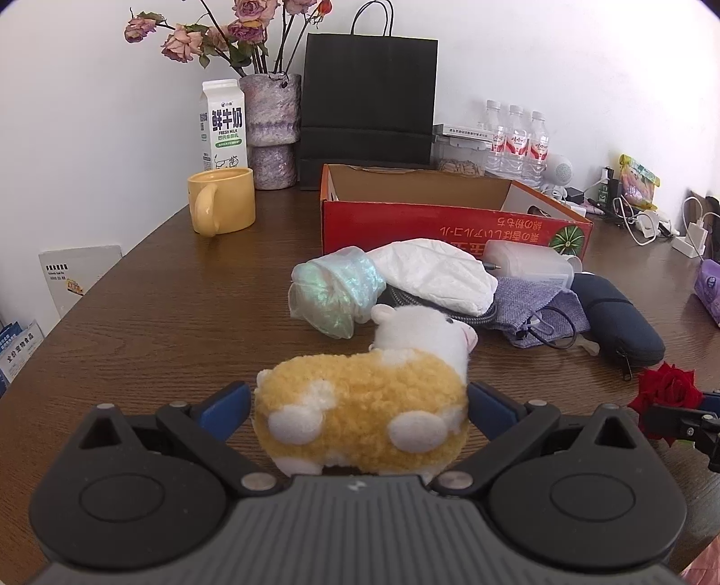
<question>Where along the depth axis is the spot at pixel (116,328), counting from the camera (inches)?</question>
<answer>~9.5 inches</answer>
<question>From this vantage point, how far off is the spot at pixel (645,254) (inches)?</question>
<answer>~19.6 inches</answer>
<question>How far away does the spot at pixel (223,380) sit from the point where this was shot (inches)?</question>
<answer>~8.1 inches</answer>
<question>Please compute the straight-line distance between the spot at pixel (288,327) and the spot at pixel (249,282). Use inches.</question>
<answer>~3.5 inches</answer>
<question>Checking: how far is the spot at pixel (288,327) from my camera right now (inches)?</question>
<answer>~10.1 inches</answer>
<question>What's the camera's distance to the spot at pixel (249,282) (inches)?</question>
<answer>~12.5 inches</answer>
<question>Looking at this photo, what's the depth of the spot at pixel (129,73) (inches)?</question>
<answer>~21.4 inches</answer>
